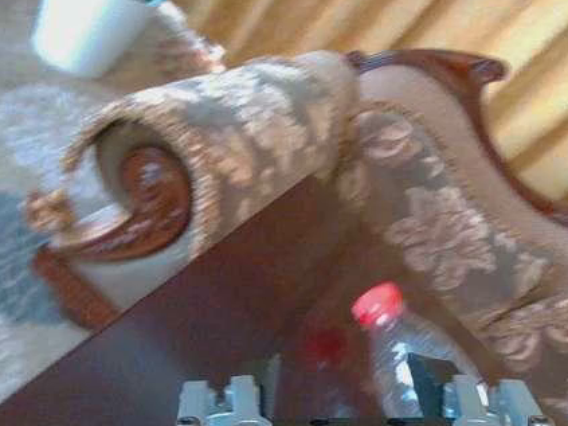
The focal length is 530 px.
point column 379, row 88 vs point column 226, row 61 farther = Point column 226, row 61.
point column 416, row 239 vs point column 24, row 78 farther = Point column 24, row 78.
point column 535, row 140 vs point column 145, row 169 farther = Point column 535, row 140.
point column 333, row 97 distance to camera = 1.35 m.
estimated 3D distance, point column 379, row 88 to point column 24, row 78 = 1.05 m.
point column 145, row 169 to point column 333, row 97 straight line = 0.60 m.
